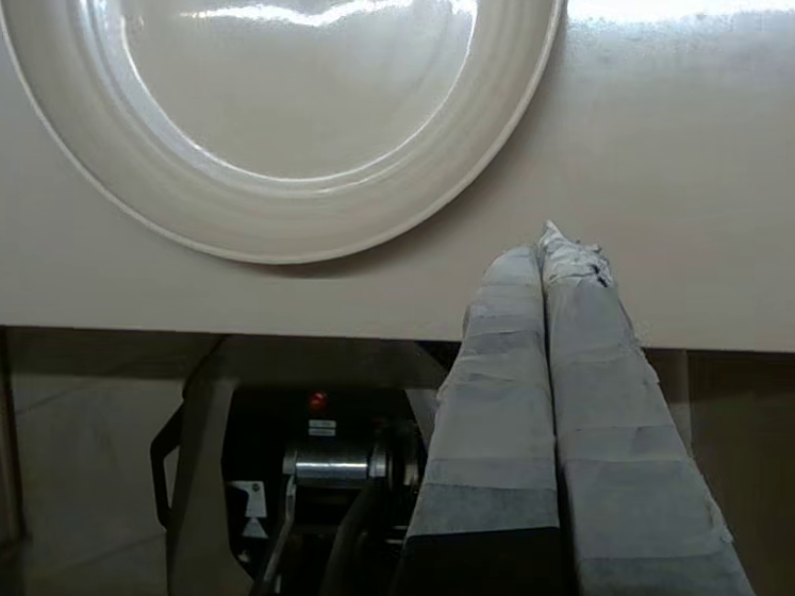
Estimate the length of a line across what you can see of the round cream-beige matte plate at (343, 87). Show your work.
Real size ≈ 18.3 cm
Opposite edges: (28, 87), (534, 87)
Apparent size = 534 − 28 = 506 px
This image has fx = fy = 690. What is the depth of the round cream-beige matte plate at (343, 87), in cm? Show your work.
Depth = focal length × real size ÷ apparent size = 690 × 18.3 ÷ 506 = 25.0 cm
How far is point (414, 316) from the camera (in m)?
0.267
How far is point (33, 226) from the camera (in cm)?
27.8
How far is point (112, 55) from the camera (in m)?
0.259
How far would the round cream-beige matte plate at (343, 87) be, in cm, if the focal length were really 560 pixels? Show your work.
Depth = focal length × real size ÷ apparent size = 560 × 18.3 ÷ 506 = 20.3 cm
